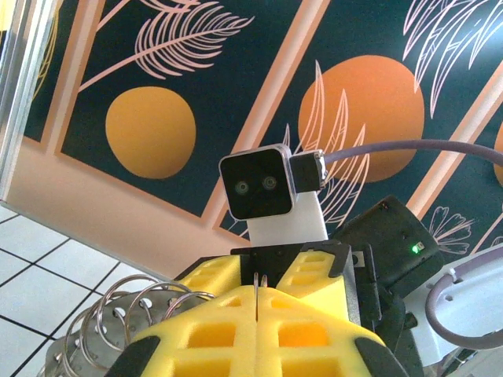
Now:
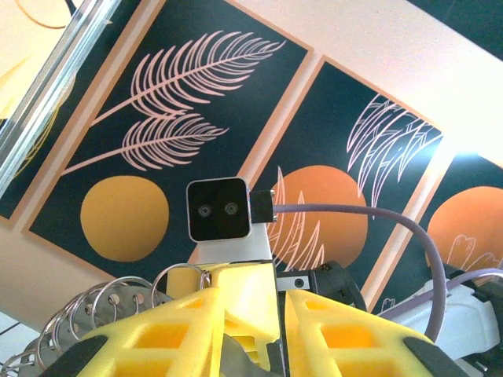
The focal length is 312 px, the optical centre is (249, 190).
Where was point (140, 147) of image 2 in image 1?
[154, 51]
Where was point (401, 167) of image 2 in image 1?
[475, 48]
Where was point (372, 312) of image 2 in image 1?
[422, 221]
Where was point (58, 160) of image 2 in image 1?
[72, 75]
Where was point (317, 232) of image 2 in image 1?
[361, 137]
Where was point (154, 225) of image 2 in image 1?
[182, 139]
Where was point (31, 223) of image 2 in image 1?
[61, 145]
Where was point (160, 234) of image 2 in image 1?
[189, 148]
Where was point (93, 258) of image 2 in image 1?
[126, 176]
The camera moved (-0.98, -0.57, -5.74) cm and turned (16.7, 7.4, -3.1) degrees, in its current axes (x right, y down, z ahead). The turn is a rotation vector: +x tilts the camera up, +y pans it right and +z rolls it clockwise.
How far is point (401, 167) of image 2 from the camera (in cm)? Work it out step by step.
Match in image 1: (475, 48)
Lens distortion: small
Without the rotation = (475, 48) rotated by (-16.7, -7.4, 3.1) degrees = (409, 163)
Disparity in x = 409 - 401 = 8 px, too small to triangulate
Depth by eye ≈ 66.7 cm
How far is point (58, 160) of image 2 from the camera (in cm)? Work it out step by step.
Match in image 1: (72, 75)
Lens distortion: small
Without the rotation = (72, 75) rotated by (-16.7, -7.4, 3.1) degrees = (33, 155)
Disparity in x = 33 - 58 = -25 px
Pixels from centre = 33 - 249 = -216 px
Depth = (focal length · move right - pixels from centre · move ahead) / disparity = (312 · (-0.98) - (-216) · (-5.74)) / (-25) = (-305.76 - 1239.84) / (-25) = -1545.6 / (-25) = 61.8 cm
